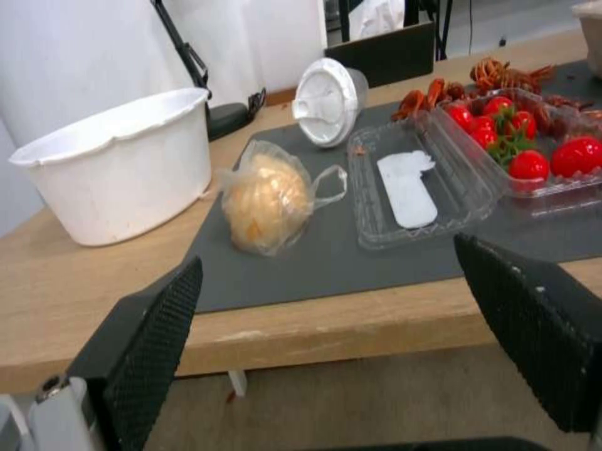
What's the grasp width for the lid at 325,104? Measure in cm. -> 8.7cm.
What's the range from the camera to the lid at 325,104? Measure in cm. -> 41.1cm.
